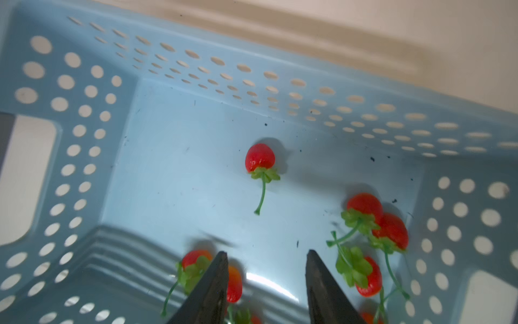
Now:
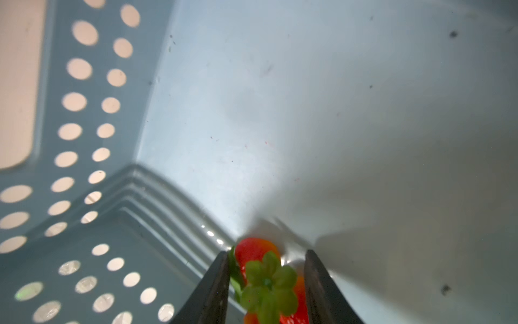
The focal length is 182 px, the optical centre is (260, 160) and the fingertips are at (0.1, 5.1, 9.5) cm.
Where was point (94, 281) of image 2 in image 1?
[71, 323]
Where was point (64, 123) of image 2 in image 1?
[54, 205]
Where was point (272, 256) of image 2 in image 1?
[202, 258]
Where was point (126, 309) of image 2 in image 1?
out of view
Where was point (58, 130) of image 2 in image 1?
[50, 210]
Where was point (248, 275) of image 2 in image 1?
[187, 272]
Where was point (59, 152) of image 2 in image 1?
[48, 225]
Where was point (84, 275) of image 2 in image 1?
[62, 320]
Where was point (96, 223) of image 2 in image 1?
[66, 281]
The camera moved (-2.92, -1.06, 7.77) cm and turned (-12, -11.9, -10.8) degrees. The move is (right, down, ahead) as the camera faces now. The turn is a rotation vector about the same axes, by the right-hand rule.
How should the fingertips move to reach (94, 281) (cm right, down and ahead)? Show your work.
Match in image 1: (71, 323)
Lens distortion: small, but non-square pixels can throw off triangulation
Depth ~ 10.5 cm
Right of the camera ~ -9.6 cm
Down from the camera ~ 6.6 cm
From the fingertips = (right, down, depth) - fingertips = (-9.6, 6.6, 10.5) - (0.1, 5.1, 9.5) = (-9.7, 1.5, 1.0) cm
Between the fingers? no
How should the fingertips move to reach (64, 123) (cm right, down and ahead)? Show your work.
Match in image 1: (54, 205)
Lens distortion: small
With the camera's turn undone = (54, 205) rotated by (12, 11.9, 10.8) degrees = (125, 133)
Parallax in x = 125 - 64 = 61 px
Pixels from centre = 125 - 260 = -135 px
Depth = (focal length * move right - pixels from centre * move ahead) / parallax = (182 * (-2.92) - (-135) * 7.77) / 61 = (-531.44 - (-1048.95)) / 61 = 517.51 / 61 = 8.5 cm
Right of the camera = (x - centre x) * depth / focal length = (64 - 260) * 8.5 / 182 = -9.2 cm
Down from the camera = (y - centre y) * depth / focal length = (123 - 160) * 8.5 / 182 = -1.7 cm
From the fingertips = (right, down, depth) - fingertips = (-9.2, -1.7, 8.5) - (0.1, 5.1, 9.5) = (-9.3, -6.8, -1.0) cm
Between the fingers? no
